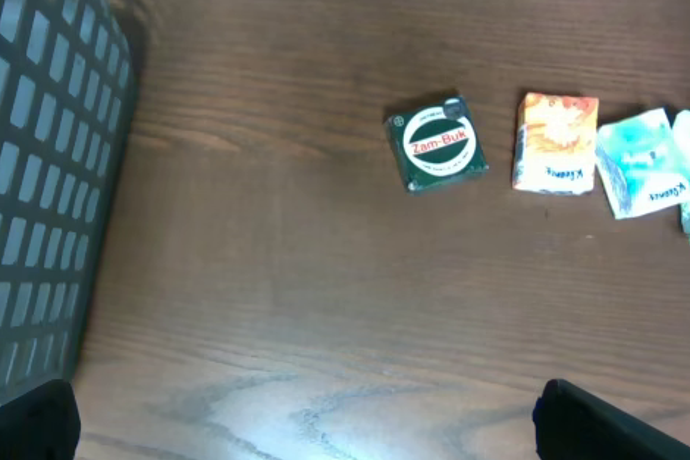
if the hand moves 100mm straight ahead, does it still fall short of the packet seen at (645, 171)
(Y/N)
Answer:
Y
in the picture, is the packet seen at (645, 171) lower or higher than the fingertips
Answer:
In the picture, the packet seen at (645, 171) appears higher than the fingertips.
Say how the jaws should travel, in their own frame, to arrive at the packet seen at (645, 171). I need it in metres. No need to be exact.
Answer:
The gripper should go 0.26m right, 0.04m down and 0.27m forward.
